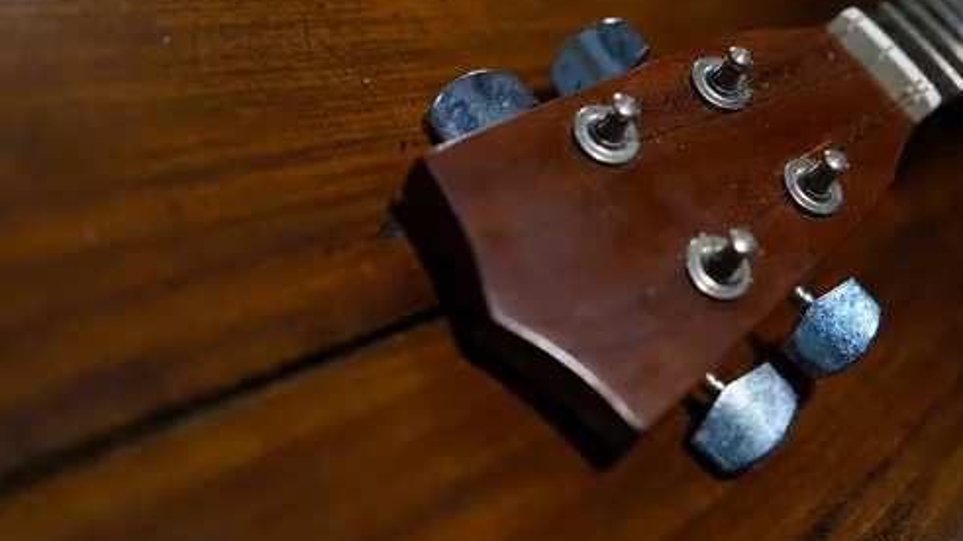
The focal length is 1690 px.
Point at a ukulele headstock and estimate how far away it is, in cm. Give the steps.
Position in the image: (650, 212)
Edge pixels: (450, 310), (889, 98)
Apparent size = √((889 − 450)² + (310 − 98)²) = 488 px
True size ≈ 10.3 cm
Depth = focal length × true size ÷ apparent size = 1690 × 10.3 ÷ 488 = 35.7 cm
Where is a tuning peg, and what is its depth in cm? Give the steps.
Position in the image: (479, 102)
Edge pixels: (430, 120), (524, 85)
Apparent size = √((524 − 430)² + (120 − 85)²) = 100 px
True size ≈ 2.1 cm
Depth = focal length × true size ÷ apparent size = 1690 × 2.1 ÷ 100 = 35.5 cm
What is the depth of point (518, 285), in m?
0.335
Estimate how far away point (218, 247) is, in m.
0.336
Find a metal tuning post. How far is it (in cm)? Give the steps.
Position in the image: (608, 130)
Edge pixels: (585, 153), (638, 104)
Apparent size = √((638 − 585)² + (153 − 104)²) = 72 px
True size ≈ 1.5 cm
Depth = focal length × true size ÷ apparent size = 1690 × 1.5 ÷ 72 = 35.2 cm
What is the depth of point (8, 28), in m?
0.341
